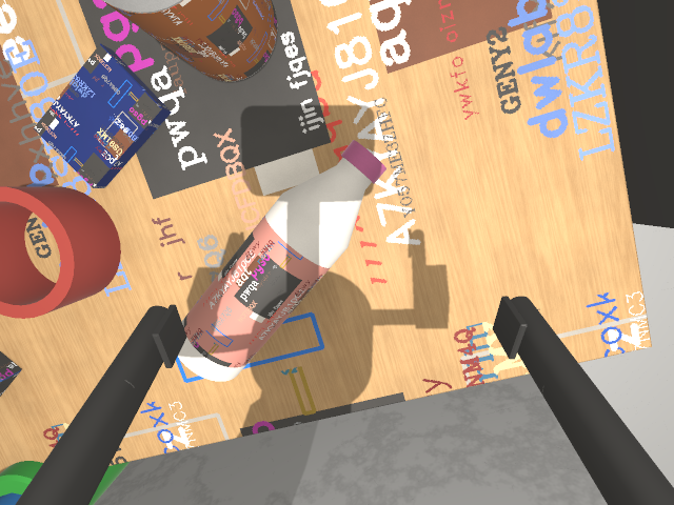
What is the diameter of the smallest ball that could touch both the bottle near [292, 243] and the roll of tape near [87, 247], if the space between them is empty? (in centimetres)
8
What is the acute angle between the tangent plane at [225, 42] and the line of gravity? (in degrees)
0
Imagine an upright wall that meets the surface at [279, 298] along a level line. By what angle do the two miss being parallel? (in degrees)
58
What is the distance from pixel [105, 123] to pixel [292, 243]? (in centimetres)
18
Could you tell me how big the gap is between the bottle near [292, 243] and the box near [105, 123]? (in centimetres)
11
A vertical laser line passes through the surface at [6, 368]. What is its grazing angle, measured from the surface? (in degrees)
0
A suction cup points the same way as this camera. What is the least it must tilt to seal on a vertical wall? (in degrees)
79
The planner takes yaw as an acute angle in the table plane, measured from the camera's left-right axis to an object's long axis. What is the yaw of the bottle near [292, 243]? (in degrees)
50
